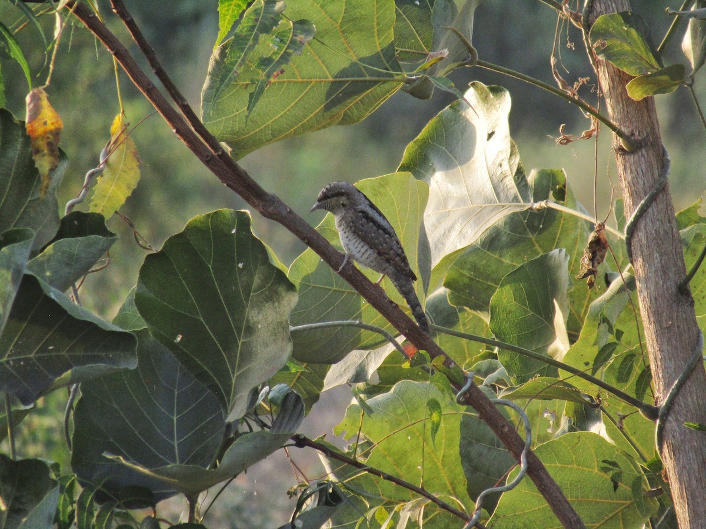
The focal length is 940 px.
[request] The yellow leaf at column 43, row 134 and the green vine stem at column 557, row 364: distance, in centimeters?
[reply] approximately 56.6 centimeters
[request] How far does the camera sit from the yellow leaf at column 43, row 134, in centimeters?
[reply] approximately 85.7 centimeters
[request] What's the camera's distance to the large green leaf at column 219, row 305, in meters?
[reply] approximately 0.924 meters
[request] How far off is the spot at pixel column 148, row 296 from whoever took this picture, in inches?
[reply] approximately 35.7 inches
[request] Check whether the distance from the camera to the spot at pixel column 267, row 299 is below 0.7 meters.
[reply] no
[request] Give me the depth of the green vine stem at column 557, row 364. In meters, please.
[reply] approximately 0.997 meters
